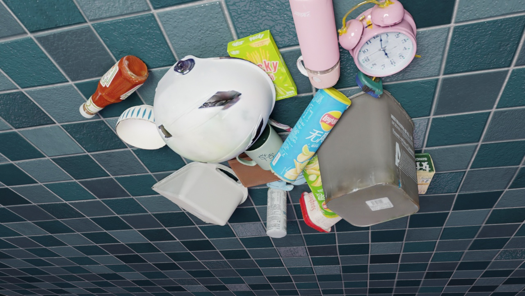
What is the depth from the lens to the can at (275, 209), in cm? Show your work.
Edges: (276, 189), (276, 238)
Physical size across the view ≈ 14.3 cm
Apparent size = 238 - 189 = 49 px
Focal length ≈ 380 px
Distance from the camera = focal length * physical size / apparent size = 380 * 14.3 / 49 = 110.9 cm
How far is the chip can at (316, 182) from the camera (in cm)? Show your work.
Edges: (311, 158), (331, 218)
Physical size across the view ≈ 15.8 cm
Apparent size = sqrt((331 - 311)^2 + (218 - 158)^2) = 63 px
Distance from the camera = focal length * physical size / apparent size = 380 * 15.8 / 63 = 95.3 cm
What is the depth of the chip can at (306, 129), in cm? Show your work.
Edges: (339, 91), (277, 176)
Physical size across the view ≈ 22.0 cm
Apparent size = sqrt((339 - 277)^2 + (176 - 91)^2) = 105 px
Distance from the camera = focal length * physical size / apparent size = 380 * 22.0 / 105 = 79.6 cm
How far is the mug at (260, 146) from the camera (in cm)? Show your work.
Edges: (273, 127), (240, 162)
Physical size across the view ≈ 11.2 cm
Apparent size = sqrt((273 - 240)^2 + (162 - 127)^2) = 48 px
Distance from the camera = focal length * physical size / apparent size = 380 * 11.2 / 48 = 88.7 cm
